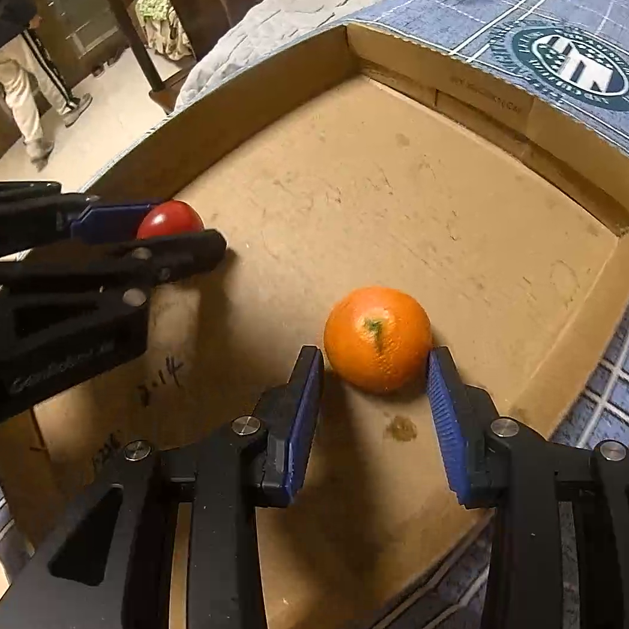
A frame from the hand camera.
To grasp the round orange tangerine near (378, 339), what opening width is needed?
3.4 cm
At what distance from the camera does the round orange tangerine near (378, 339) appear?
10.7 cm
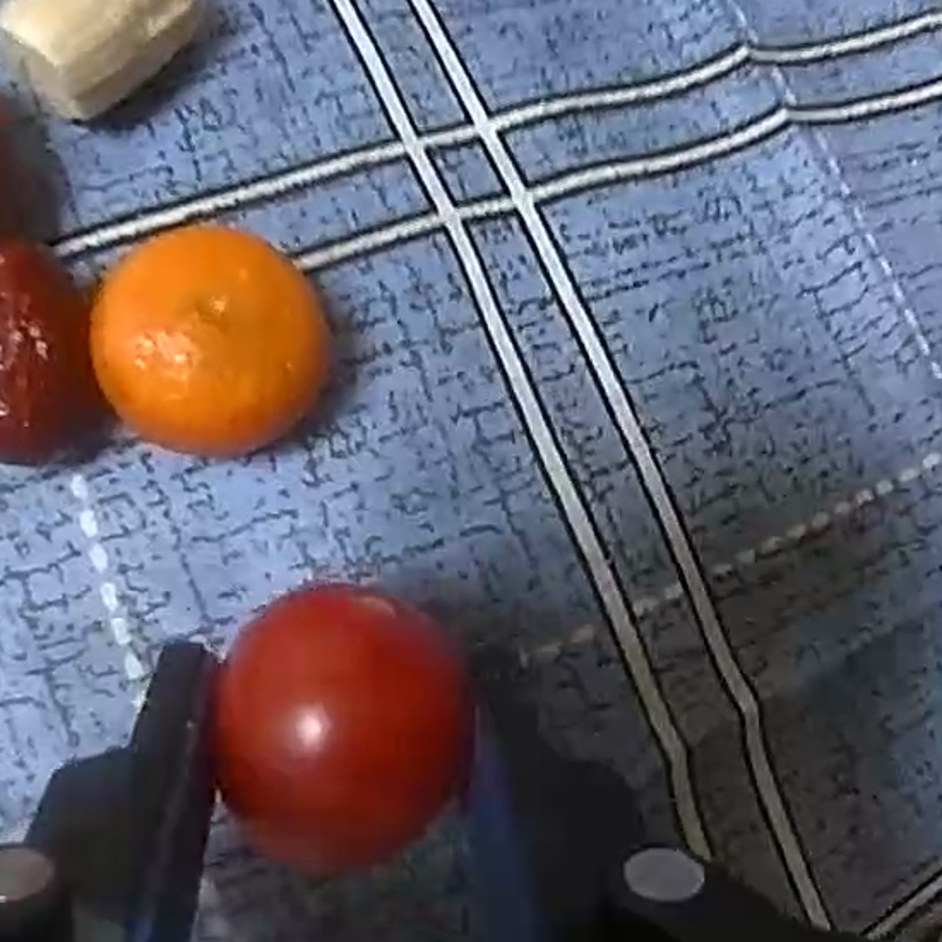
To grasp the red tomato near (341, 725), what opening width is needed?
2.6 cm
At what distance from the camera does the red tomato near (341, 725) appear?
10.1 cm
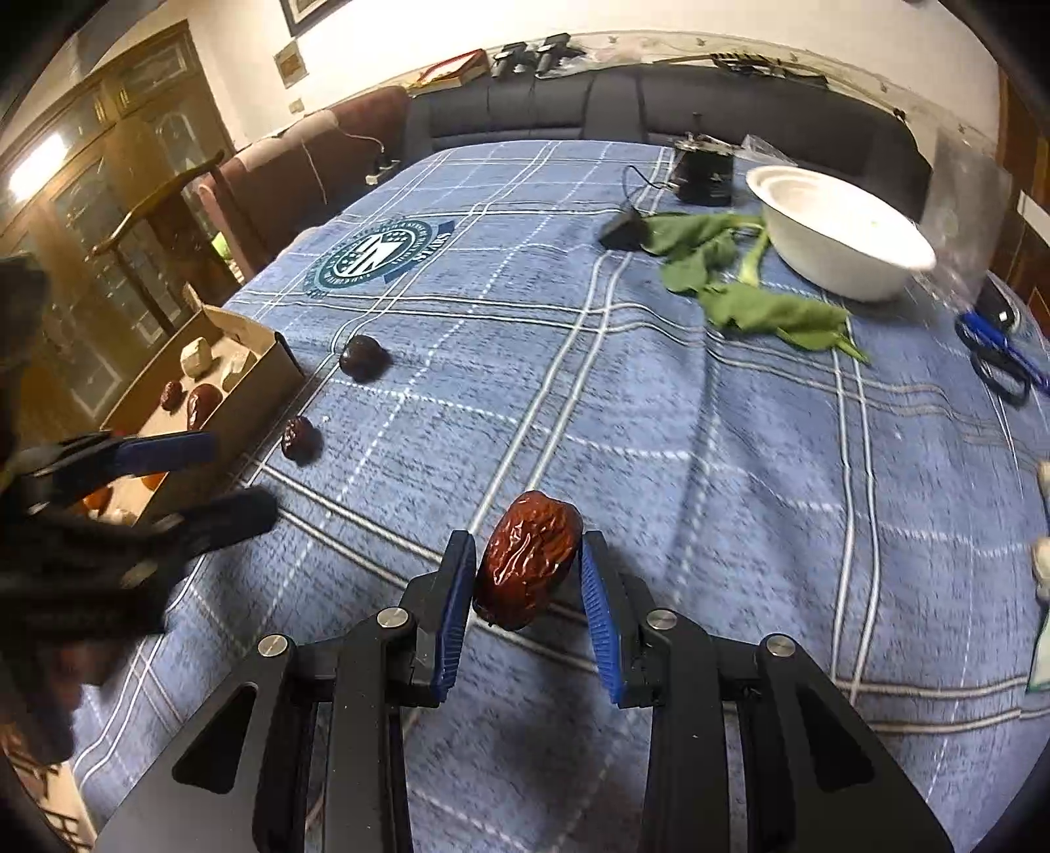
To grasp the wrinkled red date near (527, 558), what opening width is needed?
2.5 cm
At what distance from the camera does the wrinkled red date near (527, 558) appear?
10.9 cm
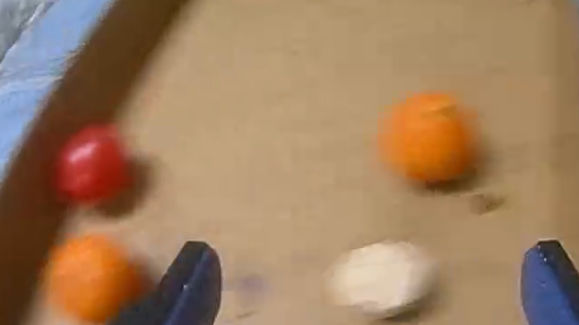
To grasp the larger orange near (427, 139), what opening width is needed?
3.9 cm
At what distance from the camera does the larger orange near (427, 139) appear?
19.6 cm
